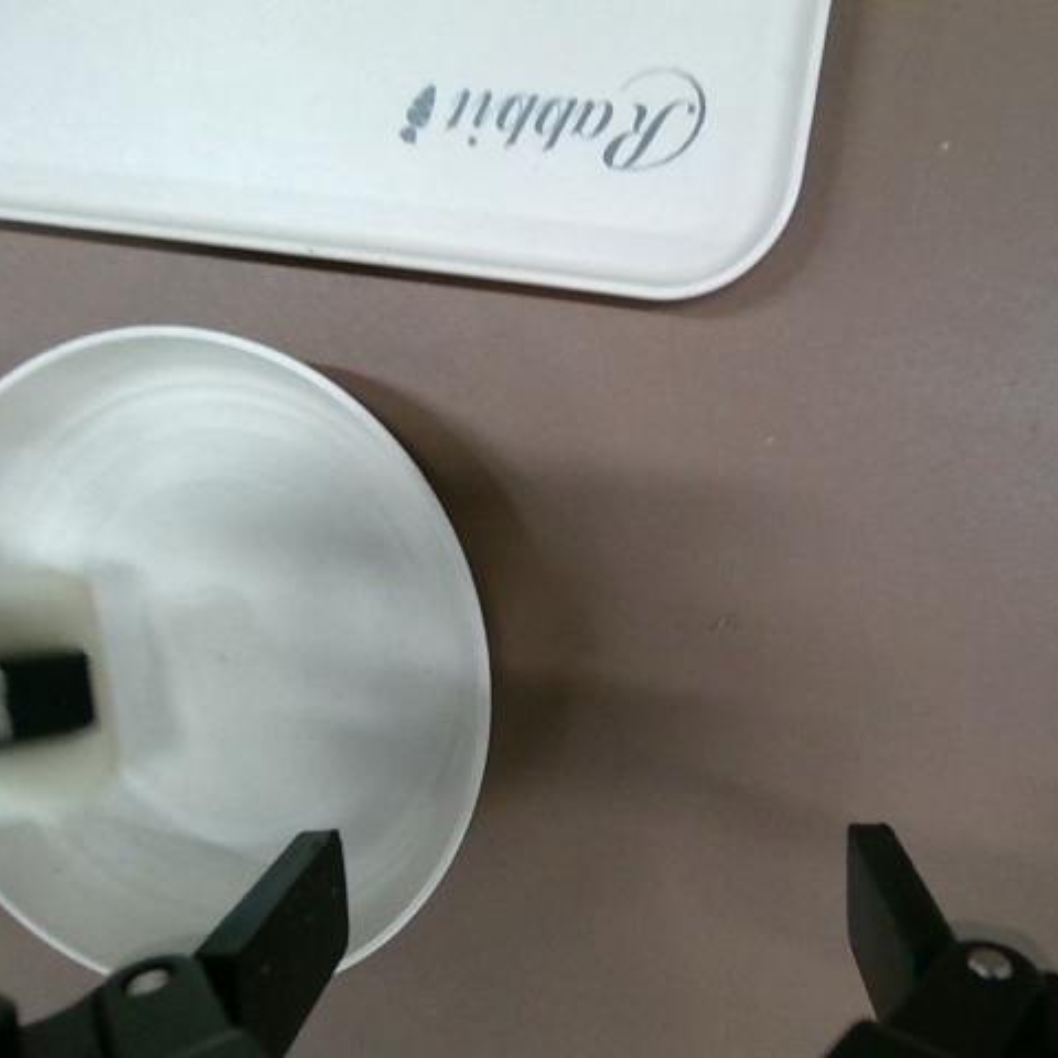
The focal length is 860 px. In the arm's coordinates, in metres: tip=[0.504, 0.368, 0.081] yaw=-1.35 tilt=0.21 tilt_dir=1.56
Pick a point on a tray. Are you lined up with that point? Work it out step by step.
Tray: pixel (384, 111)
Spot straight below the gripper: (672, 720)
Gap right in the picture ~ -0.082 m
Gap up in the picture ~ 0.176 m
Picture right, in the arm's axes = (cos(yaw), sin(yaw)) = (cos(-1.35), sin(-1.35)) = (0.219, -0.976)
Picture up, in the arm's axes = (-sin(yaw), cos(yaw)) = (0.976, 0.219)
Move = gap right * picture right + gap up * picture up = -0.082 * (0.219, -0.976) + 0.176 * (0.976, 0.219) = (0.154, 0.119) m
Goal = tip + move = (0.504, 0.368) + (0.154, 0.119) = (0.658, 0.487) m
Distance to move = sqrt(0.154**2 + 0.119**2) = 0.195 m
Lined up (within 0.02 m)? 0.195 >= 0.02, so no
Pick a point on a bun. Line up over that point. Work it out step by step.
Bun: pixel (45, 640)
Spot straight below the gripper: (672, 720)
Gap right in the picture ~ -0.194 m
Gap up in the picture ~ 0.022 m
Picture right, in the arm's axes = (cos(yaw), sin(yaw)) = (cos(-1.35), sin(-1.35)) = (0.219, -0.976)
Picture up, in the arm's axes = (-sin(yaw), cos(yaw)) = (0.976, 0.219)
Move = gap right * picture right + gap up * picture up = -0.194 * (0.219, -0.976) + 0.022 * (0.976, 0.219) = (-0.021, 0.194) m
Goal = tip + move = (0.504, 0.368) + (-0.021, 0.194) = (0.483, 0.562) m
Distance to move = sqrt((-0.021)**2 + 0.194**2) = 0.195 m
Lined up to begin with (within 0.02 m)? 0.195 >= 0.02, so no
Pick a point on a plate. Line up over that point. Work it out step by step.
Plate: pixel (274, 598)
Spot straight below the gripper: (672, 720)
Gap right in the picture ~ -0.126 m
Gap up in the picture ~ 0.033 m
Picture right, in the arm's axes = (cos(yaw), sin(yaw)) = (cos(-1.35), sin(-1.35)) = (0.219, -0.976)
Picture up, in the arm's axes = (-sin(yaw), cos(yaw)) = (0.976, 0.219)
Move = gap right * picture right + gap up * picture up = -0.126 * (0.219, -0.976) + 0.033 * (0.976, 0.219) = (0.005, 0.130) m
Goal = tip + move = (0.504, 0.368) + (0.005, 0.130) = (0.509, 0.498) m
Distance to move = sqrt(0.005**2 + 0.130**2) = 0.130 m
Lined up to begin with (within 0.02 m)? 0.130 >= 0.02, so no
